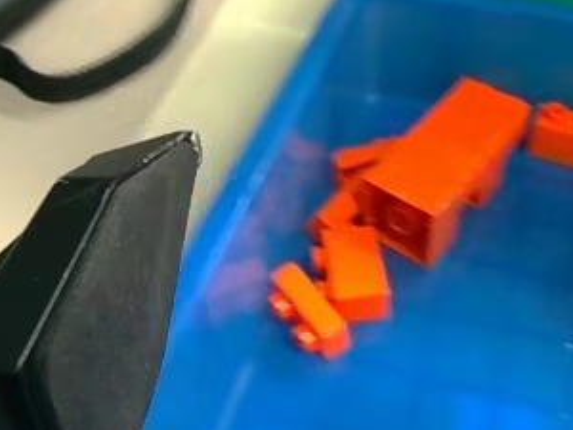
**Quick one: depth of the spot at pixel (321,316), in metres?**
0.238 m.

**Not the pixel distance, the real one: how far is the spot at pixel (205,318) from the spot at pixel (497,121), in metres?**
0.135 m.

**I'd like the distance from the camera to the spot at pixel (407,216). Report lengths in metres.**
0.252 m.

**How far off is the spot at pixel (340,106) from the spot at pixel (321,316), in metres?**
0.092 m.

